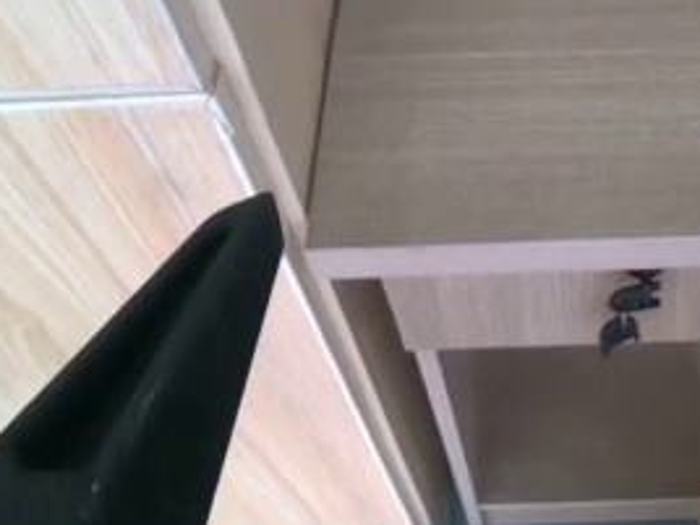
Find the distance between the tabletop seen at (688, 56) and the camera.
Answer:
46.7 centimeters.
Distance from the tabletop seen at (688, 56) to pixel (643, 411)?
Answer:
58.3 centimeters.
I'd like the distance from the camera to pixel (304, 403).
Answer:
60.1 centimeters.
